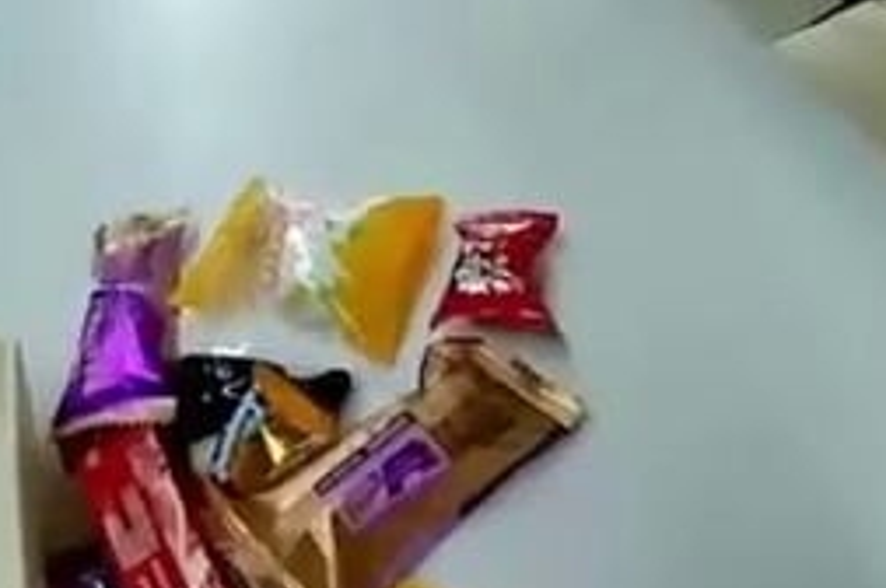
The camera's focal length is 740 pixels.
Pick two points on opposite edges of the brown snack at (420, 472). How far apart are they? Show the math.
True size ≈ 8.6 cm
Endpoints: (244, 580), (558, 389)
Size in the image = √((558 - 244)² + (580 - 389)²) = 368 px
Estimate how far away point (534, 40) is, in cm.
27.4
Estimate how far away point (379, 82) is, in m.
0.27
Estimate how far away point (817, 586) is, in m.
0.14
